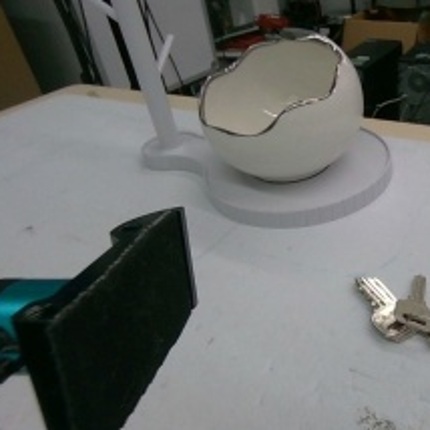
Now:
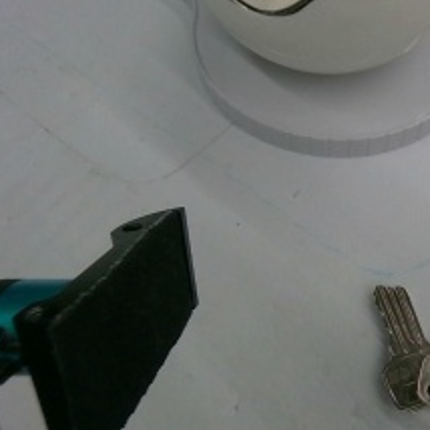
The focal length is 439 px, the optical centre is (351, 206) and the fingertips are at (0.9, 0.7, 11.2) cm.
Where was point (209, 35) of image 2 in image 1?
[218, 179]
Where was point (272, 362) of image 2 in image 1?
[291, 337]
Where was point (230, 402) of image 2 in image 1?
[266, 366]
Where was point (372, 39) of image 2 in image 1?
[314, 141]
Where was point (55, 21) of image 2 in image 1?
[111, 198]
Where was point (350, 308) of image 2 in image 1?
[340, 297]
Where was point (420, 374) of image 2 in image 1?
[396, 310]
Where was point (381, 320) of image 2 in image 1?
[364, 297]
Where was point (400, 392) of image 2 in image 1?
[386, 328]
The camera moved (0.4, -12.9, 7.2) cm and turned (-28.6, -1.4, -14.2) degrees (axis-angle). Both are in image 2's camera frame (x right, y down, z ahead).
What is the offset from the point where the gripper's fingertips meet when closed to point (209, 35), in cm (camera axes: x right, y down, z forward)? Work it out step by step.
Same point in image 1: (218, 179)
Lens distortion: small
Without the rotation = (218, 179) rotated by (28.6, 1.4, 14.2) degrees = (248, -106)
Disparity in y = -106 - 35 = -141 px
Pixels from centre = -106 - 206 = -312 px
Depth = (focal length × move down - pixels from centre × move ahead) / disparity = (439 × (-12.9) - (-312) × 7.2) / (-141) = (-5663.1 - (-2246.4)) / (-141) = -3416.7 / (-141) = 24.2 cm
Right of the camera = (x - centre x) × depth / focal length = (209 - 351) × 24.2 / 439 = -7.8 cm
Down from the camera = (y - centre y) × depth / focal length = (35 - 206) × 24.2 / 439 = -9.4 cm
Offset = (right, down, depth) - fingertips = (-7.8, -9.4, 24.2) - (0.9, 0.7, 11.2) = (-8.7, -10.1, 13.0) cm
Is that point where the fingertips would close? no
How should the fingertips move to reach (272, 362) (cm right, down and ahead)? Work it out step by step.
Same point in image 1: (291, 337)
Lens distortion: small
Without the rotation = (291, 337) rotated by (28.6, 1.4, 14.2) degrees = (300, 98)
Disparity in y = 98 - 362 = -264 px
Pixels from centre = 98 - 206 = -108 px
Depth = (focal length × move down - pixels from centre × move ahead) / disparity = (439 × (-12.9) - (-108) × 7.2) / (-264) = (-5663.1 - (-777.6)) / (-264) = -4885.5 / (-264) = 18.5 cm
Right of the camera = (x - centre x) × depth / focal length = (272 - 351) × 18.5 / 439 = -3.3 cm
Down from the camera = (y - centre y) × depth / focal length = (362 - 206) × 18.5 / 439 = 6.6 cm
Offset = (right, down, depth) - fingertips = (-3.3, 6.6, 18.5) - (0.9, 0.7, 11.2) = (-4.2, 5.9, 7.3) cm
Is that point where the fingertips would close? no
